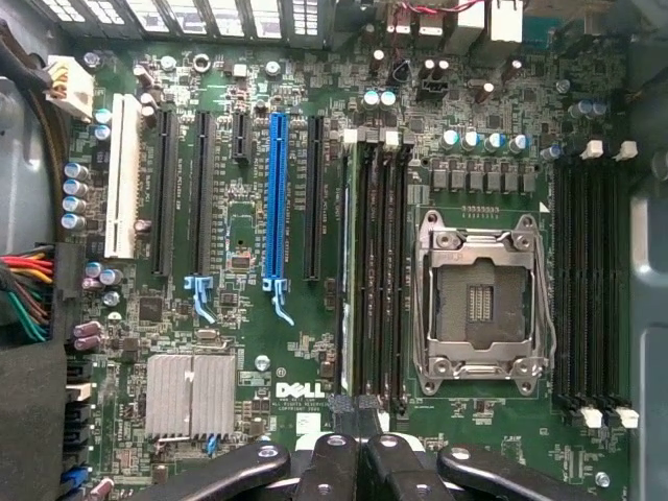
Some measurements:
The real-world distance between the surface at <212, 53> and the surface at <256, 108> is approximately 0.04 metres.
From the lens, the surface at <287, 182> is about 0.23 metres away.
The camera is separated from the surface at <459, 185> by 0.23 metres.
From where the picture was taken, the surface at <256, 108> is about 0.23 metres away.
From where the picture was taken, the surface at <212, 53> is about 0.23 metres away.
